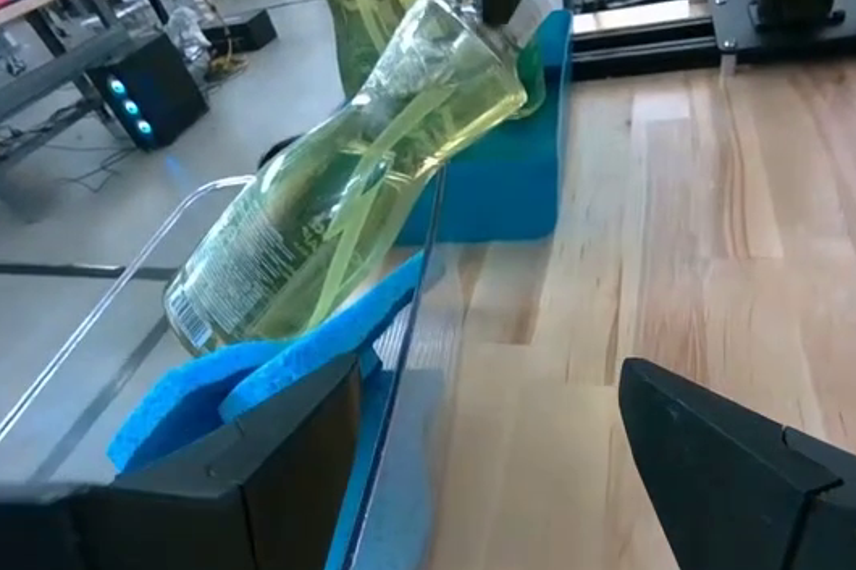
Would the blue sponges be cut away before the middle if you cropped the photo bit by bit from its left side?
yes
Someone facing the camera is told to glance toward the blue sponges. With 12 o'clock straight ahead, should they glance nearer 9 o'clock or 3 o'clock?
3 o'clock
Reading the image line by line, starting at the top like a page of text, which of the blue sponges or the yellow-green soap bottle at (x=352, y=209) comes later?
the blue sponges
